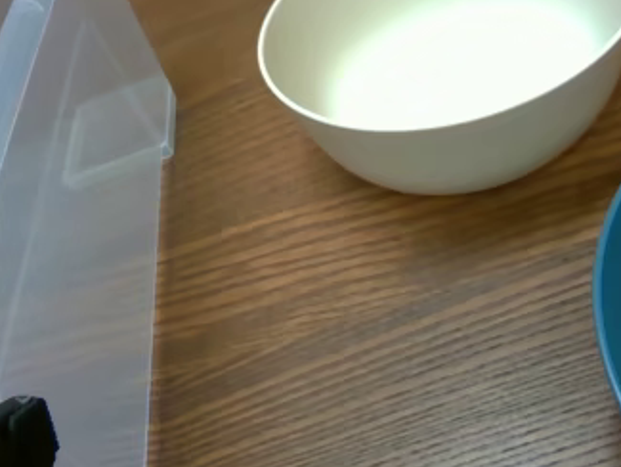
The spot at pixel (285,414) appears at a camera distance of 245 mm.
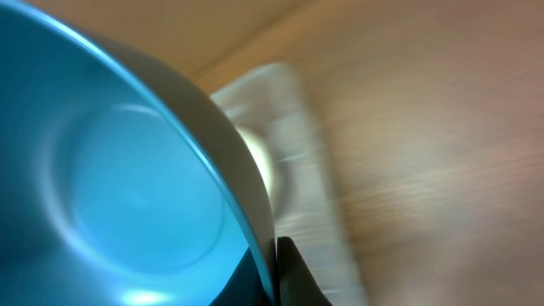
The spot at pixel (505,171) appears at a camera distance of 322 mm.
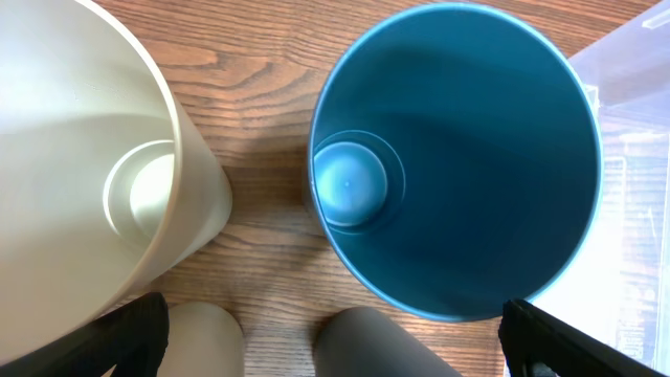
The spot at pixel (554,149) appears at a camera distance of 119 mm.
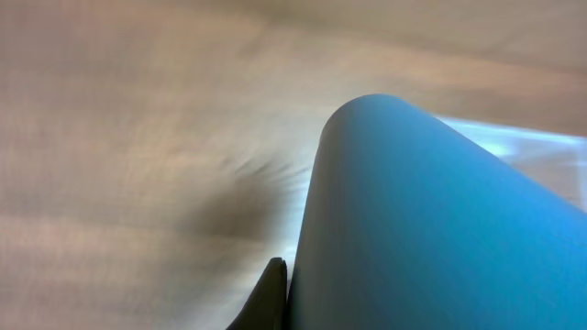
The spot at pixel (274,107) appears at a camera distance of 495 mm.
